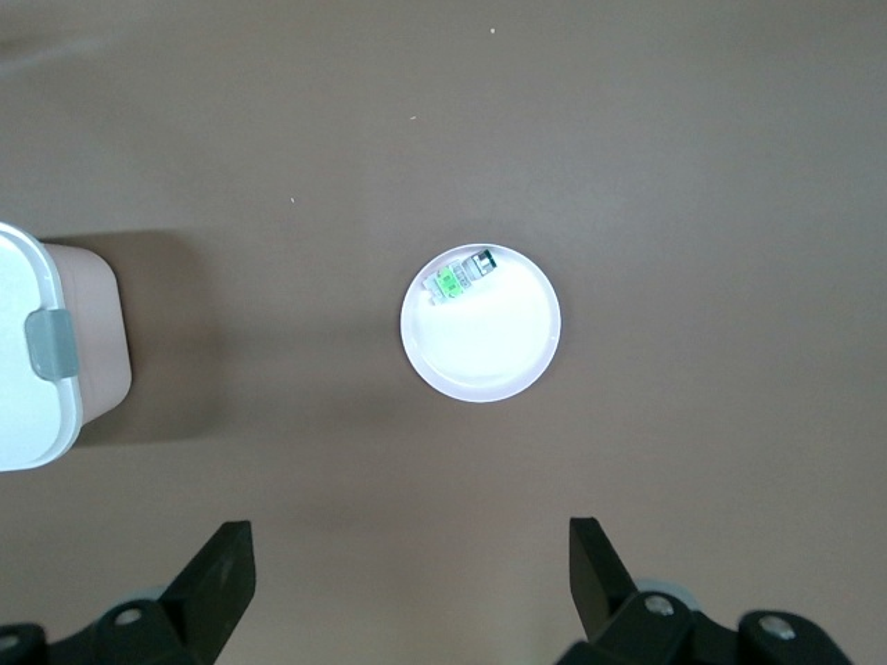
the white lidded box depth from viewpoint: 50.3 centimeters
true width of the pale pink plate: 18.5 centimeters
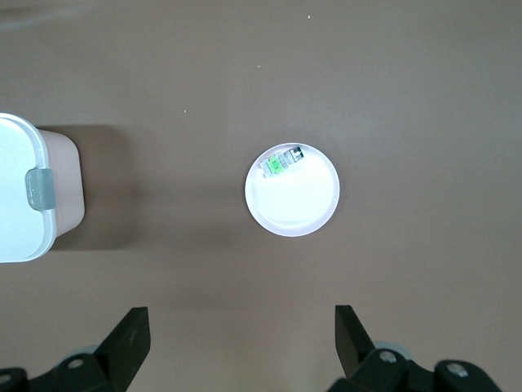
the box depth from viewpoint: 49.1 centimeters
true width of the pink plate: 18.6 centimeters
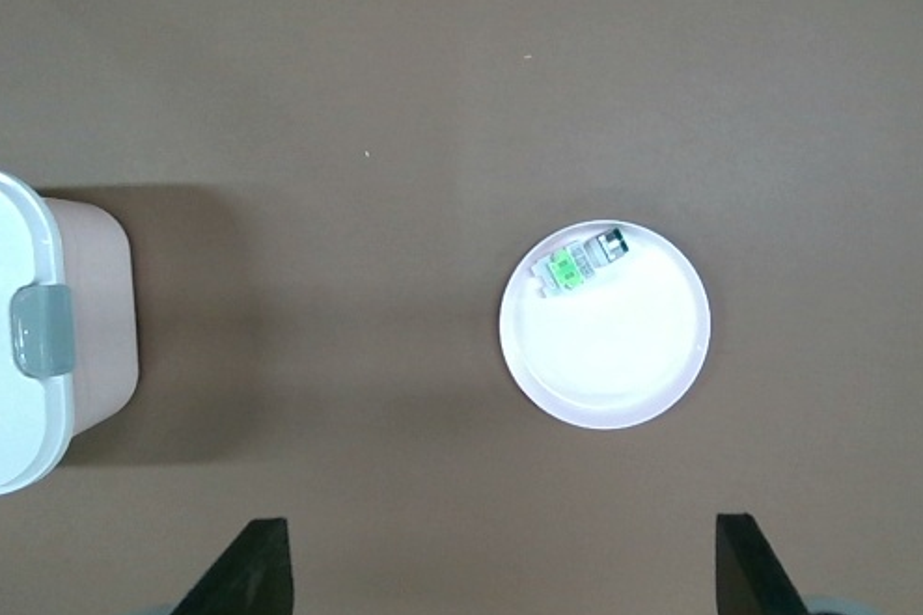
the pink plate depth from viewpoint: 64.8 centimeters
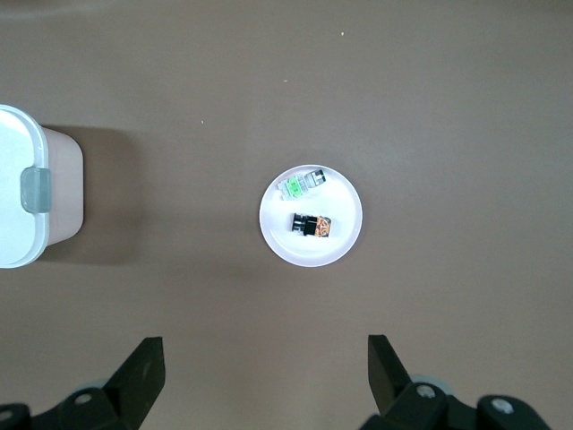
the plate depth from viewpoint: 63.6 centimeters
